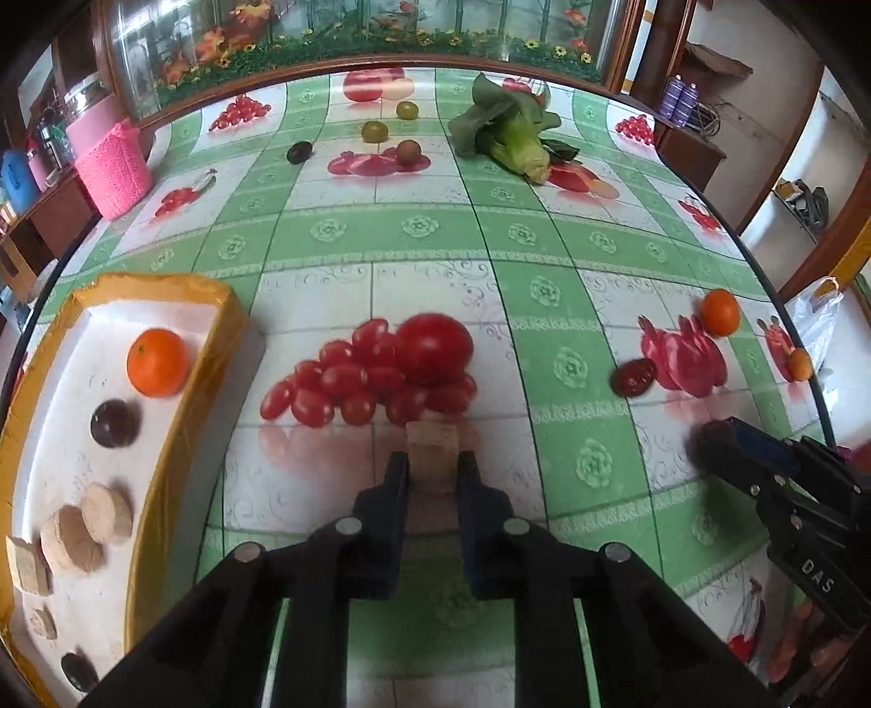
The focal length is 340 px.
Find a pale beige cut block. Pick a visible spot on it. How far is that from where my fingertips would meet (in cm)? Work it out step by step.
Where the fingertips would meet: at (429, 462), depth ~ 13.1 cm
Pale beige cut block: at (434, 443), depth ~ 11.4 cm
Forward = object depth - fingertip depth = 11.4 - 13.1 = -1.7 cm
Right of the fingertips ~ 0.2 cm
Down from the fingertips ~ -1.1 cm
Total distance = sqrt(forward**2 + right**2 + down**2) = sqrt((-1.7)**2 + 0.2**2 + (-1.1)**2) = 2.0 cm
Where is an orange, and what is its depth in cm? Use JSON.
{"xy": [158, 362], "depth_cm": 11.5}
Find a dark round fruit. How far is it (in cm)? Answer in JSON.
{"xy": [300, 151], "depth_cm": 23.2}
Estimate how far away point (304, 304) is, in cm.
16.3
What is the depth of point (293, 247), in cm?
18.3
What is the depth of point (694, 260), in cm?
22.2
